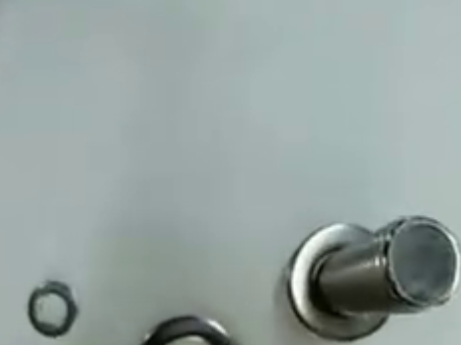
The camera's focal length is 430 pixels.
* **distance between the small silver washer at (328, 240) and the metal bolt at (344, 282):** 1 inch.
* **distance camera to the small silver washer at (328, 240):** 5 inches.
